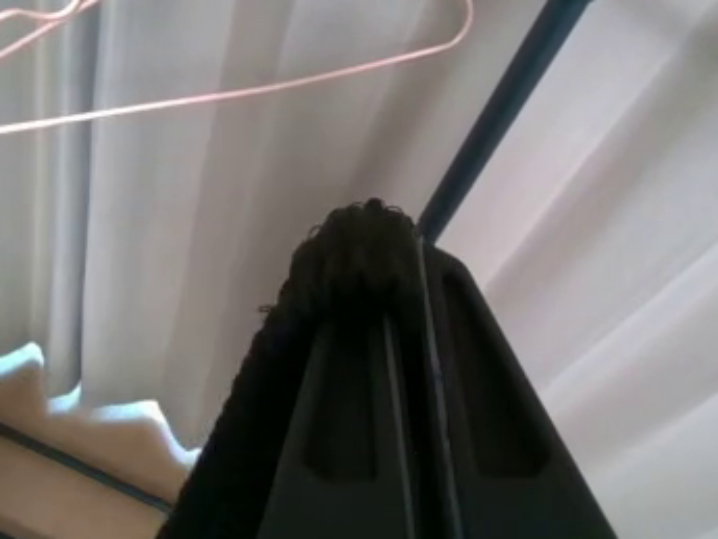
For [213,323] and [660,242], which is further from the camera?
[213,323]

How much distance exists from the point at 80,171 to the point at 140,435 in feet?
1.789

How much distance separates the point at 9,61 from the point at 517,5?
1.831 ft

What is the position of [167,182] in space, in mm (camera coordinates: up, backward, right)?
(110, -860, -242)

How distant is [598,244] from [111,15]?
0.552m

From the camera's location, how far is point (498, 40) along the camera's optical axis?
63.1 cm

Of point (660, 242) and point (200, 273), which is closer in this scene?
point (660, 242)

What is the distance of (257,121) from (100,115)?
0.176 meters

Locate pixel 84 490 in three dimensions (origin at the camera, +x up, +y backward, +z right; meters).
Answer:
(-0.375, -1.127, -0.466)

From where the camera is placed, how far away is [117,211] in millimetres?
922

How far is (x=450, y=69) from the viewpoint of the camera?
664 millimetres

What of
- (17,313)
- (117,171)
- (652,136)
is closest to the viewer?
(652,136)

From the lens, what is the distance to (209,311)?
1.022 meters

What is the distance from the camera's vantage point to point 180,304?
1.027 metres

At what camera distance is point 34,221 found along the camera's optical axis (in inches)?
37.84

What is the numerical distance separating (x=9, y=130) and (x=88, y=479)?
626 mm

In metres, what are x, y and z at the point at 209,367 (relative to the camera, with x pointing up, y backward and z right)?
(-0.162, -1.113, -0.247)

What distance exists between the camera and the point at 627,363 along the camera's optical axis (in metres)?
0.769

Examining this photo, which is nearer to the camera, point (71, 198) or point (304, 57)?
point (304, 57)

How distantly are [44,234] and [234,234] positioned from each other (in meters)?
0.298

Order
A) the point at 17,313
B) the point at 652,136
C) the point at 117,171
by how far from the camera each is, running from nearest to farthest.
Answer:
1. the point at 652,136
2. the point at 117,171
3. the point at 17,313

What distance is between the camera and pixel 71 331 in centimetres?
113.9

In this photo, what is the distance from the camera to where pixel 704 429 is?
0.788 metres
